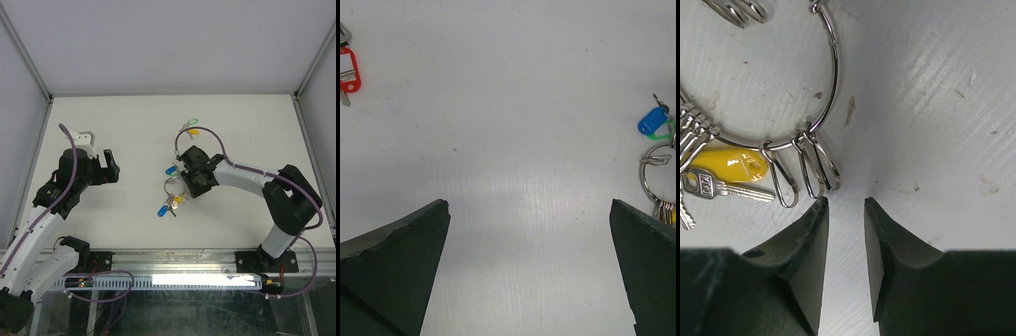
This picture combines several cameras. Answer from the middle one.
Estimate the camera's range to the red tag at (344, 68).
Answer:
29.9 centimetres.
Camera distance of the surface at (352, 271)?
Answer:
Looks like 7.2 centimetres.
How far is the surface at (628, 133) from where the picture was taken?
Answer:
Maybe 34.3 centimetres.
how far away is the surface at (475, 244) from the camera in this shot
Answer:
30.4 centimetres, roughly.
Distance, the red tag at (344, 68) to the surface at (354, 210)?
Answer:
Somewhere around 14.9 centimetres.
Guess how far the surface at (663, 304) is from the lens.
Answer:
I'd say 8.3 centimetres.
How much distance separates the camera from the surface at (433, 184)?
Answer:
30.4 centimetres, roughly.
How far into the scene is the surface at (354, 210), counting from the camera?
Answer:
The camera is 29.1 centimetres from the surface at (354, 210).
